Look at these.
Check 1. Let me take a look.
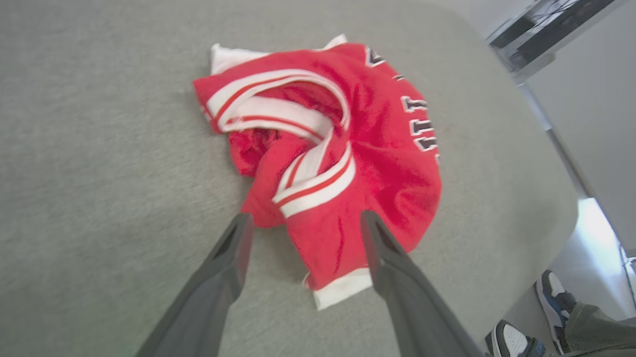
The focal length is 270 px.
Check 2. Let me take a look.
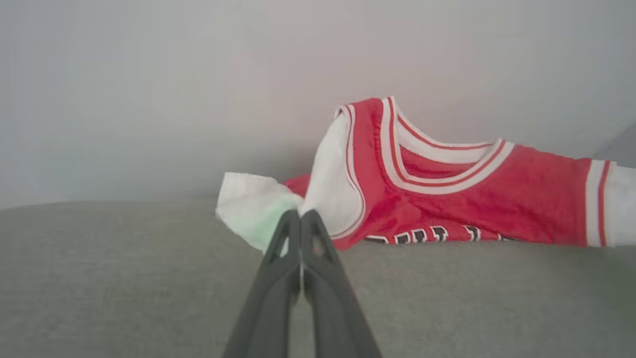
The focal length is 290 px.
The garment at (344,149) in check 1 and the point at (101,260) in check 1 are 15.7 cm apart.
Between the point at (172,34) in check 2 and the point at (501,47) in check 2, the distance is 32.7 cm.
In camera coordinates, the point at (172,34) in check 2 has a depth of 26.4 cm.
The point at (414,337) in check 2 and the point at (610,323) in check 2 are 16.7 cm apart.
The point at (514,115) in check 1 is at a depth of 44.5 cm.
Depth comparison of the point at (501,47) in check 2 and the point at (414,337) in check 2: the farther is the point at (501,47) in check 2.
